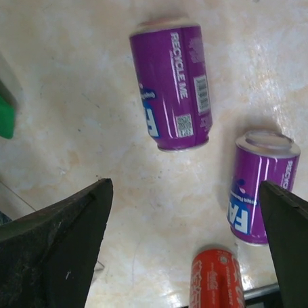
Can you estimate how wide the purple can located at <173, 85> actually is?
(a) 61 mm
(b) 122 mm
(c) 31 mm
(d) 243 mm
a
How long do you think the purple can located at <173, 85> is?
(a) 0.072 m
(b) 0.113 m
b
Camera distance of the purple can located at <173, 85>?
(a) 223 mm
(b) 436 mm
a
